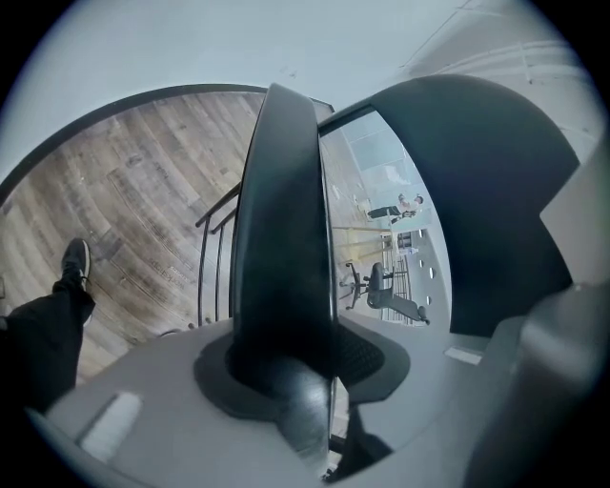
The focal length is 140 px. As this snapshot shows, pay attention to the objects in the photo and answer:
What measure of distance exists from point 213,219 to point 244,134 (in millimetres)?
680

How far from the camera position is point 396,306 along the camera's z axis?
4.708ft

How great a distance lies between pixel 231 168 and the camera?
0.758 metres

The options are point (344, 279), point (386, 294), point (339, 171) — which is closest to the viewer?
point (386, 294)

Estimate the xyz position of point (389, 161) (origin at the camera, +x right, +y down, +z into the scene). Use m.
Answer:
(2.686, -2.479, 3.790)

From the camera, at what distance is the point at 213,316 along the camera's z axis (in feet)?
1.871

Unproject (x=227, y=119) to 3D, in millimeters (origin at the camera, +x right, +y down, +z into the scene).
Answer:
(-515, -821, 736)

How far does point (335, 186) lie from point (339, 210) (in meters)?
0.411

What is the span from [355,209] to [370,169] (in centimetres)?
237.3

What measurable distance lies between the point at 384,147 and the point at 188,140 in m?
4.861

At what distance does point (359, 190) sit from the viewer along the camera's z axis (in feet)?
12.635

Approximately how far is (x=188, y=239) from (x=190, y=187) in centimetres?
25.4

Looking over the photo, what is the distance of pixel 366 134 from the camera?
349.8 centimetres

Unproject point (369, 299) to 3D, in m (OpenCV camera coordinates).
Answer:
(0.871, 0.785, 1.731)

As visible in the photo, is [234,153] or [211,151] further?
[234,153]

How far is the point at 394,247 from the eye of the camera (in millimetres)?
1113

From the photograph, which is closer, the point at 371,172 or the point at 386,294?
the point at 386,294

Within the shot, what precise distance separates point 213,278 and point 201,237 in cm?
20.4

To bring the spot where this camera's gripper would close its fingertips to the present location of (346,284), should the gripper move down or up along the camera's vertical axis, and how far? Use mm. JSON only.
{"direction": "down", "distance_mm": 561}

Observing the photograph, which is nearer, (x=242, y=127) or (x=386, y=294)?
(x=242, y=127)

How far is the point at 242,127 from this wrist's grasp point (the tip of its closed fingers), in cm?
122.8

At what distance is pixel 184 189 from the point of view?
540 mm

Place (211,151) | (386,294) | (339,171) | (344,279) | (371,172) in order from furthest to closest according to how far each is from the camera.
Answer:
(371,172), (339,171), (344,279), (386,294), (211,151)

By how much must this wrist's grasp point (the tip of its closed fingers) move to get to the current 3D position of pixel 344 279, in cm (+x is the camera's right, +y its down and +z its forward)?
(55.5, 48.5, 178.6)

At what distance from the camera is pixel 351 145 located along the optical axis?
3870mm

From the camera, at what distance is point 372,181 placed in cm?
442.6

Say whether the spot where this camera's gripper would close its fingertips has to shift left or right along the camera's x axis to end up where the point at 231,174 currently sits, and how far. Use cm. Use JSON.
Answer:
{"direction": "left", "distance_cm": 43.5}
